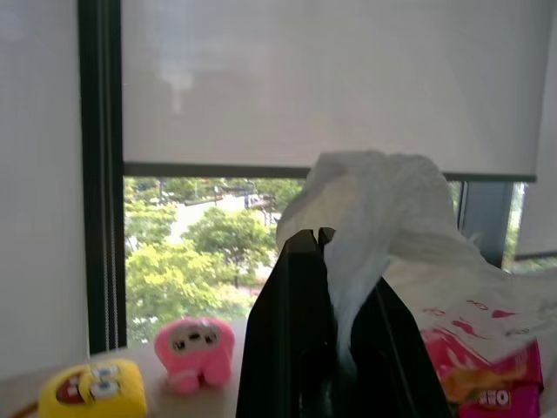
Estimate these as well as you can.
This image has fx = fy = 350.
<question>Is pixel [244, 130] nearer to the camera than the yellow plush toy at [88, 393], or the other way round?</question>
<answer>The yellow plush toy at [88, 393] is nearer the lens.</answer>
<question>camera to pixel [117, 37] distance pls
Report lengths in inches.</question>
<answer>About 22.2 inches from the camera.</answer>
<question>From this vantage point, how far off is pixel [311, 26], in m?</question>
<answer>About 0.698 meters.</answer>
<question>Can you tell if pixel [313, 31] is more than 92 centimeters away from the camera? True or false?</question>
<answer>false</answer>
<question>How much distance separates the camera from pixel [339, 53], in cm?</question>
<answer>73.4 centimeters, roughly.</answer>
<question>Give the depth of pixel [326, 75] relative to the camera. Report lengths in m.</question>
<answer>Roughly 0.732 meters from the viewpoint.</answer>
